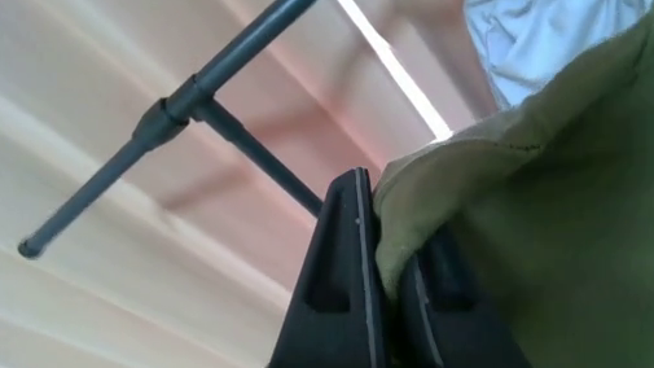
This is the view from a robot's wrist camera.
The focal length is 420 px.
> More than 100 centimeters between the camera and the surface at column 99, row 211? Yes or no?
No
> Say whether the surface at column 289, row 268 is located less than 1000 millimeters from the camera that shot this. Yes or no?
Yes
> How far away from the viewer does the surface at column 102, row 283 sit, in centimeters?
Estimated at 76.1 centimeters.
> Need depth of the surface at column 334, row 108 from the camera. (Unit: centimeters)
Approximately 64.6 centimeters.
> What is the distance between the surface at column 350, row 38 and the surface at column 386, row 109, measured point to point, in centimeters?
I get 11.9 centimeters.
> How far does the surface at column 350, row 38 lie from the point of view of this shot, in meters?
About 0.532 meters from the camera.
